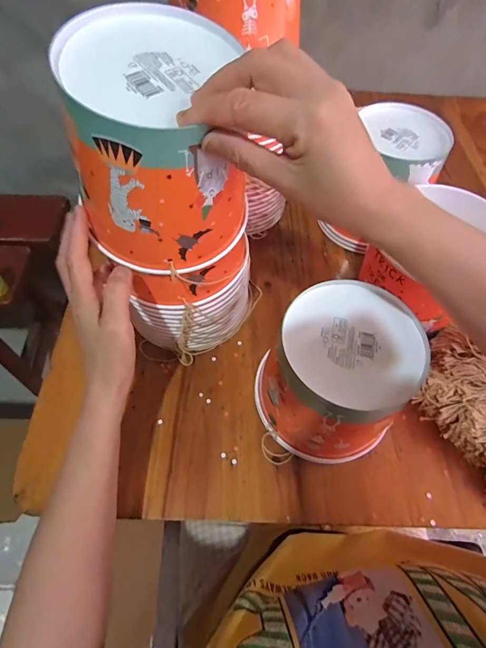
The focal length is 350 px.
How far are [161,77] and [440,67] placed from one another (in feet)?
2.60

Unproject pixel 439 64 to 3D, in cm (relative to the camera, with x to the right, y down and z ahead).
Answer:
(41.9, -55.3, 74.5)

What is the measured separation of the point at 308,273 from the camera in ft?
1.73

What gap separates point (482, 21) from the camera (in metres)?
0.69

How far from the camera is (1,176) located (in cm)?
96.6

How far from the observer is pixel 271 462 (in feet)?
1.30

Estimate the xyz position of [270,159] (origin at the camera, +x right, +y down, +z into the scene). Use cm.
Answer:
(1.7, -10.2, 21.6)

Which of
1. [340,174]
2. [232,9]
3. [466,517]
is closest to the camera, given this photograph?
[340,174]

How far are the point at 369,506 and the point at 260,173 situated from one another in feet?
1.15

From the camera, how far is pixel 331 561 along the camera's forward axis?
12.74 inches

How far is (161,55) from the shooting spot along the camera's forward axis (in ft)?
0.83

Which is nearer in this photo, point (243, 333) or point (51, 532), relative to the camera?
point (51, 532)

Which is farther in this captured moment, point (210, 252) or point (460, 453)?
point (460, 453)

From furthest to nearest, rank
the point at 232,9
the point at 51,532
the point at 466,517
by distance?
1. the point at 466,517
2. the point at 232,9
3. the point at 51,532

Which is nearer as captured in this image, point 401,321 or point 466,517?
point 401,321

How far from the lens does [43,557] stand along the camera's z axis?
0.26 m

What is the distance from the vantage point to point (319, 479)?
0.39 meters

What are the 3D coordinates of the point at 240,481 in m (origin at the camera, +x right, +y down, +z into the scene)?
(-0.003, 0.174, 0.388)

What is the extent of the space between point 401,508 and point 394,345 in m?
0.19

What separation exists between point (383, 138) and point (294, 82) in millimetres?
332

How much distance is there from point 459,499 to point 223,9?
21.71 inches

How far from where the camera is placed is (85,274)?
0.975 feet

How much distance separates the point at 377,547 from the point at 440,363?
0.21 m
